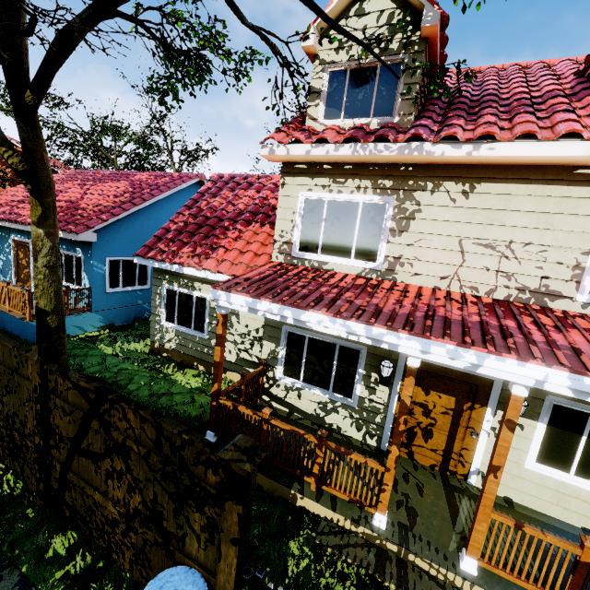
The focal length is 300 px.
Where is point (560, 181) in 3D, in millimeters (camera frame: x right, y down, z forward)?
(4099, -1755, 4547)

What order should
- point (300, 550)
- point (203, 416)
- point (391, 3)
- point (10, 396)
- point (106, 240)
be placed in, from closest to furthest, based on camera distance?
point (300, 550), point (10, 396), point (391, 3), point (203, 416), point (106, 240)

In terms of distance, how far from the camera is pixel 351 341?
6266 millimetres

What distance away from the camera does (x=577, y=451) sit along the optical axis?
4852mm

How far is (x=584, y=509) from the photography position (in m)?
4.87

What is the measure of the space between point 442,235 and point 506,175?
4.23 feet

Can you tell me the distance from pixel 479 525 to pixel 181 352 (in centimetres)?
864

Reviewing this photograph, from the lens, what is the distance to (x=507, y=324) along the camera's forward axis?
4141mm

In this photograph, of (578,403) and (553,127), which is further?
(578,403)

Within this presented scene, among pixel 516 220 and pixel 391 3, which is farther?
pixel 391 3

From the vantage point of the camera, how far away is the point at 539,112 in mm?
4910

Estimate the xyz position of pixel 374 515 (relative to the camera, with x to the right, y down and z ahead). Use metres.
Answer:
(1.21, 3.36, 4.49)

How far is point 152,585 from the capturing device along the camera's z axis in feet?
9.72

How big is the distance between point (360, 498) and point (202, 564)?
2793 mm

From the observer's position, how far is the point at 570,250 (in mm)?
4590

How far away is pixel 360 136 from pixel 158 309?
8.20 m

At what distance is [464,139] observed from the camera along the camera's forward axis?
459 centimetres

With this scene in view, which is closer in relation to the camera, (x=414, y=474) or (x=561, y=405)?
(x=561, y=405)

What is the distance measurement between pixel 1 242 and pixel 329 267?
53.7 ft

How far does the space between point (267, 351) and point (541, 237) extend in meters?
5.72

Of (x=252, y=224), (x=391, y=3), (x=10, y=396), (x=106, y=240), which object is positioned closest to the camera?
(x=10, y=396)

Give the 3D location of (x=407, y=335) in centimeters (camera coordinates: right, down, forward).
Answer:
(145, 52, 383)

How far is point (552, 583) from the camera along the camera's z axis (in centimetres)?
398
